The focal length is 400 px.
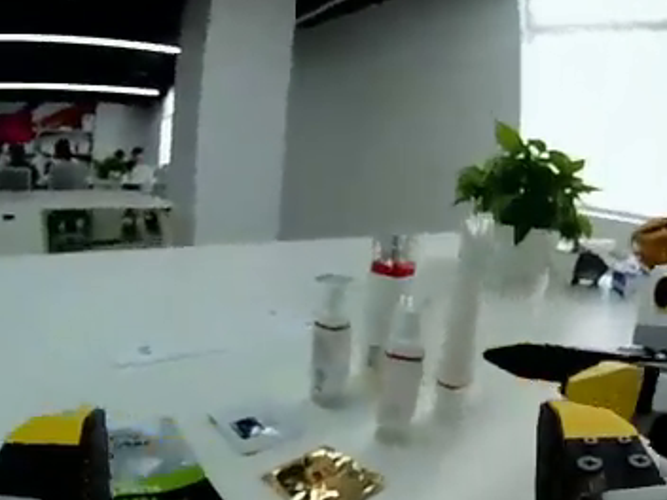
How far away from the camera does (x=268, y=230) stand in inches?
117.58

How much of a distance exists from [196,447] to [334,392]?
0.141m

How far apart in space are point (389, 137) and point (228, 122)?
1.206m

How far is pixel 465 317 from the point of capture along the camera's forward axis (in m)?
0.332

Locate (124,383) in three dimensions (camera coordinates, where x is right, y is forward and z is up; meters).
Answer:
(-0.204, 0.342, -0.135)

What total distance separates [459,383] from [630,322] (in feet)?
1.727

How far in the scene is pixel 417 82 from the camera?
106.57 inches

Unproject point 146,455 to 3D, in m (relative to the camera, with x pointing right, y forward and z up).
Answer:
(-0.137, 0.249, -0.157)

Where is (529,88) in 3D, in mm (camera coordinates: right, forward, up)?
(1212, 2094, 965)

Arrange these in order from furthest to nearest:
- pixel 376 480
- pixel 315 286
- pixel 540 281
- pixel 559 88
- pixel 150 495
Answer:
pixel 559 88
pixel 540 281
pixel 315 286
pixel 376 480
pixel 150 495

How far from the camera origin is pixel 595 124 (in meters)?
1.813

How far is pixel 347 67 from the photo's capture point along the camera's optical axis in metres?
3.224

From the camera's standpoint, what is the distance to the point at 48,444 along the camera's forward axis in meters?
0.073

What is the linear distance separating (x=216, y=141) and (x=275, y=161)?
494 mm

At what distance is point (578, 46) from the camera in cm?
180.1

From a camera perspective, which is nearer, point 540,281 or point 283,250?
point 540,281

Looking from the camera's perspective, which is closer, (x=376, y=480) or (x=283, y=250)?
(x=376, y=480)

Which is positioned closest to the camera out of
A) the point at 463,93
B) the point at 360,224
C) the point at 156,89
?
the point at 463,93

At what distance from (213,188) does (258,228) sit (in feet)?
1.531

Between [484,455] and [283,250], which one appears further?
[283,250]

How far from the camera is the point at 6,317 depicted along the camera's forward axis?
0.415 meters

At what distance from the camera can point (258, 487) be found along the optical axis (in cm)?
24.1

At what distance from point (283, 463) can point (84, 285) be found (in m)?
0.529
